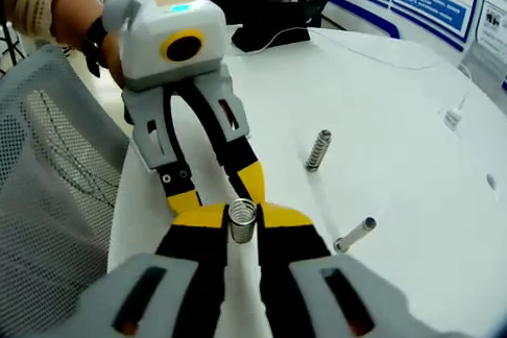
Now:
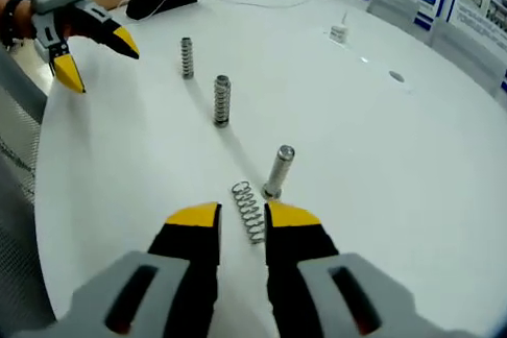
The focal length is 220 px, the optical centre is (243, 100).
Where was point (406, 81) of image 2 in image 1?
[498, 189]
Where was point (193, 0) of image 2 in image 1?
[306, 37]
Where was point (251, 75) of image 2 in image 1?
[377, 177]
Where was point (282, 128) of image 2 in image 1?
[394, 255]
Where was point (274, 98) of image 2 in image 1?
[395, 214]
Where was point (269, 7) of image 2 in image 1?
[384, 63]
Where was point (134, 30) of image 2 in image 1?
[242, 66]
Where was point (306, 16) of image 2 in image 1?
[419, 82]
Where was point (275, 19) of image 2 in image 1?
[394, 84]
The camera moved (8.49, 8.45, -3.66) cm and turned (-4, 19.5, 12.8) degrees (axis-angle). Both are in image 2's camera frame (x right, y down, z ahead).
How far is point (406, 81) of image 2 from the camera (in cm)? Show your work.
Same point in image 1: (498, 189)
Lens distortion: too large to triangulate
Estimated depth ~ 36.3 cm
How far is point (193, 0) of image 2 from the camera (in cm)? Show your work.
Same point in image 1: (306, 37)
Lens distortion: too large to triangulate
Estimated depth ~ 63.1 cm
